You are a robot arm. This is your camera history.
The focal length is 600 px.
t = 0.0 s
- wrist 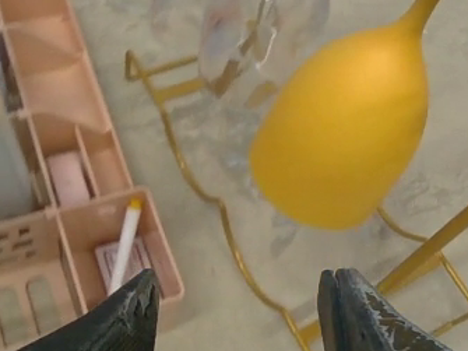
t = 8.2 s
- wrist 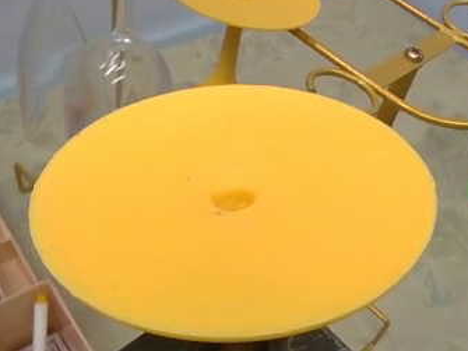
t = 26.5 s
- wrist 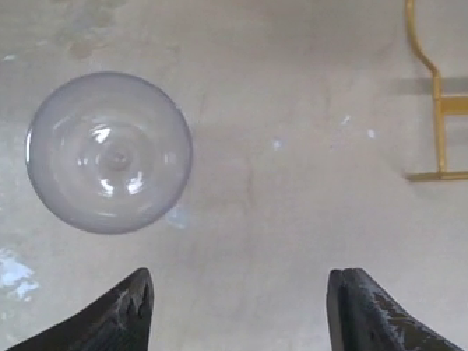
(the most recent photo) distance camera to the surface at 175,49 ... 41.2 centimeters
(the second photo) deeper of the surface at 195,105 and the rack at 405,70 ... the rack at 405,70
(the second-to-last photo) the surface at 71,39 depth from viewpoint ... 42.3 centimeters
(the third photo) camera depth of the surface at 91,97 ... 20.2 centimeters
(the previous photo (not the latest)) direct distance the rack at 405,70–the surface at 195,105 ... 17.3 centimeters
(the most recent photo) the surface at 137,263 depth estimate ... 40.9 centimeters
